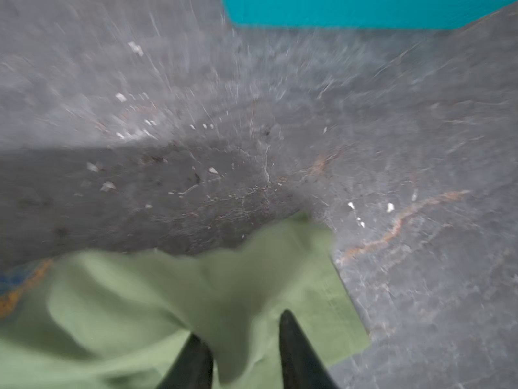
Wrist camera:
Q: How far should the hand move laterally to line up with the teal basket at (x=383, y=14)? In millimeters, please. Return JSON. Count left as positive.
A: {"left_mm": -143}
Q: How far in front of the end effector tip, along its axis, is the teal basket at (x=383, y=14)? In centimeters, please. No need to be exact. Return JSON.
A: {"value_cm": 22}
